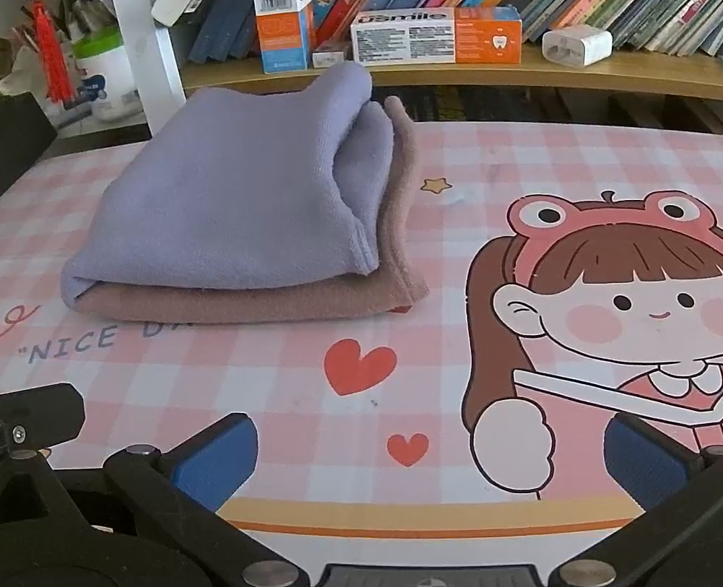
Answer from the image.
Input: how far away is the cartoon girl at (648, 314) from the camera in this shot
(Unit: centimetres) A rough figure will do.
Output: Somewhere near 24 centimetres.
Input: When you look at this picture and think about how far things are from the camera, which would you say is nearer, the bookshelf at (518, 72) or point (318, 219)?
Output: The closer one is point (318, 219).
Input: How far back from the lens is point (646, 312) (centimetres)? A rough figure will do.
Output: Close to 24 centimetres.
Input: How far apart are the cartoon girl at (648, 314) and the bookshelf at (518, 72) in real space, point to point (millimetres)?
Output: Somewhere around 256 millimetres.
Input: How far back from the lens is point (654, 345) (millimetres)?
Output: Roughly 227 millimetres from the viewpoint.
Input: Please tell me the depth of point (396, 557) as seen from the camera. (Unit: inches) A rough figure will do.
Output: It's roughly 7 inches from the lens.
